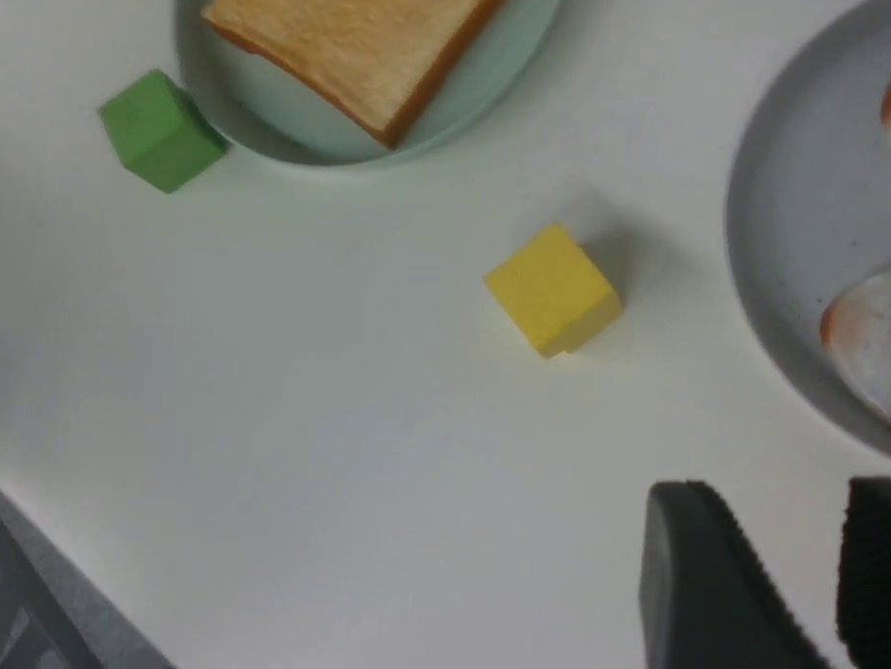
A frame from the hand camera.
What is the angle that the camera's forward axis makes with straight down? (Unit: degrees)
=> 21 deg
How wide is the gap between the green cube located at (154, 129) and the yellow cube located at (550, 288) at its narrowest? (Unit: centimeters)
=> 15.3 cm
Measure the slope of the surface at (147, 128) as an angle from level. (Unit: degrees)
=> 3 deg
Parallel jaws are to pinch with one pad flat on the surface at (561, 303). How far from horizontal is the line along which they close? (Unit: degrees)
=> 88 deg
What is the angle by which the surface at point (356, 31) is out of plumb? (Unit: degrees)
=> 90 deg
